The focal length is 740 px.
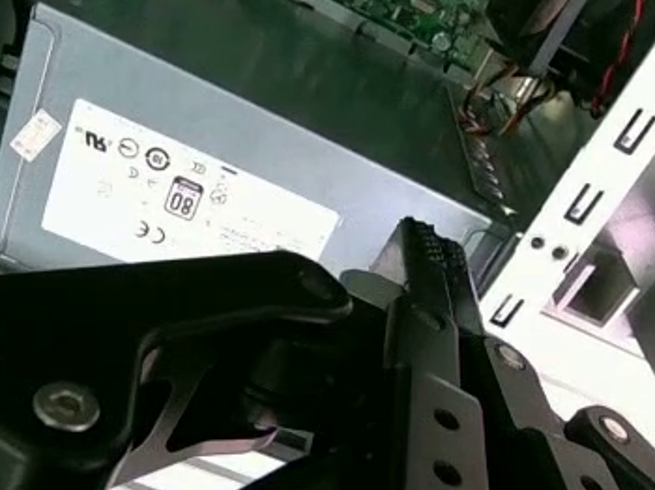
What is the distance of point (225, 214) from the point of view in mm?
217

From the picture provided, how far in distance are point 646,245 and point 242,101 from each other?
0.261m

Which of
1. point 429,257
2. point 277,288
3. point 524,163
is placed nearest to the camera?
point 277,288

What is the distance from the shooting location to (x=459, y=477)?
8.0cm

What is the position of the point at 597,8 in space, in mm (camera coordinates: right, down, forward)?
(68, -59, 188)

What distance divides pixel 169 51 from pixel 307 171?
49 mm

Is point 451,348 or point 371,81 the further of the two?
point 371,81

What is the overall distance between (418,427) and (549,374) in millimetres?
367

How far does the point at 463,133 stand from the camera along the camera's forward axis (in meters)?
0.269

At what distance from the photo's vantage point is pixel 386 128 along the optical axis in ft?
0.776

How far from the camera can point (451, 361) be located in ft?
0.358

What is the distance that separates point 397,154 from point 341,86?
4.5 cm

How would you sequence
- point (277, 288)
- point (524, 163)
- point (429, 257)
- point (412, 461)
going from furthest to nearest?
point (524, 163), point (429, 257), point (277, 288), point (412, 461)

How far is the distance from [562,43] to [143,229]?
4.97 inches

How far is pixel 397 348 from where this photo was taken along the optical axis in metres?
0.107

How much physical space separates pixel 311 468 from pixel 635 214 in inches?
12.94

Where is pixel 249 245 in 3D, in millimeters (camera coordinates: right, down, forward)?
(-23, 1, 221)

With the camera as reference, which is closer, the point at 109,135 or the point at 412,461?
the point at 412,461

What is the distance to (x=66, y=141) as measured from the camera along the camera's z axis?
0.210 meters

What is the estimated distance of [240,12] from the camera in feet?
0.900

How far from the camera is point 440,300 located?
129 millimetres

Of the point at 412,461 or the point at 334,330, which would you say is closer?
the point at 412,461

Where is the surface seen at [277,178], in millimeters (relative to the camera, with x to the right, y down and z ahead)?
(-14, -18, 211)
